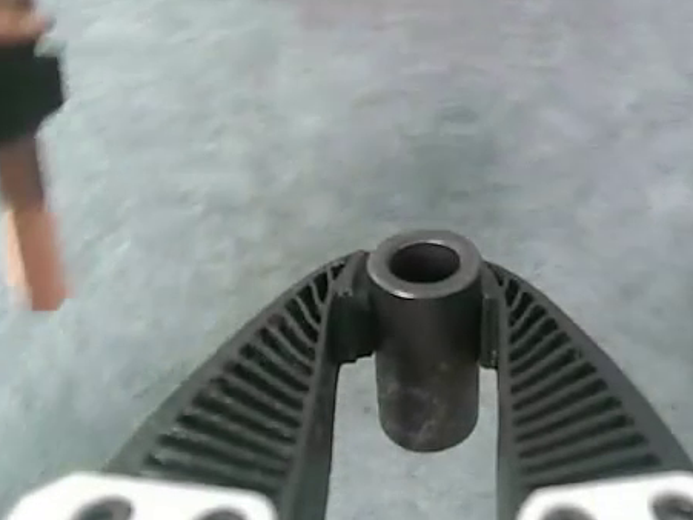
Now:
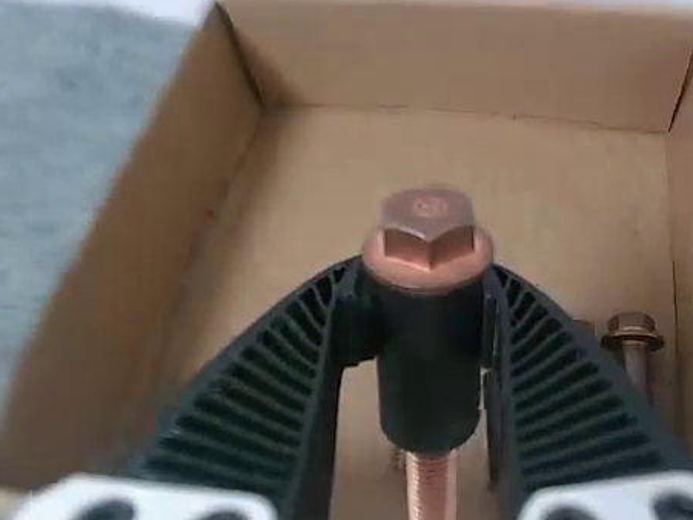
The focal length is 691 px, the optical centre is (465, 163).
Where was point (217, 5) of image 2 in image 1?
out of view
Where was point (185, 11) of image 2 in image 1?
out of view
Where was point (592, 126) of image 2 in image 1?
out of view
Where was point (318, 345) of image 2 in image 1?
on the gripper
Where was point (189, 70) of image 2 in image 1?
out of view
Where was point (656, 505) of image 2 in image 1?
on the gripper
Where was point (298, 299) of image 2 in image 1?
on the gripper
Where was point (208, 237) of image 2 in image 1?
out of view
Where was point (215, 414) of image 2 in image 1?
on the gripper
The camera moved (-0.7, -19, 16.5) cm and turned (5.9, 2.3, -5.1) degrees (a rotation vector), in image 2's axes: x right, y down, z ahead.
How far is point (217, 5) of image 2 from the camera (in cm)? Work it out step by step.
In image 1: out of view, so can't triangulate
Depth ≈ 27.4 cm
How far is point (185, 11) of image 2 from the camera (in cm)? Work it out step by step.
In image 1: out of view, so can't triangulate
Depth ≈ 36.5 cm
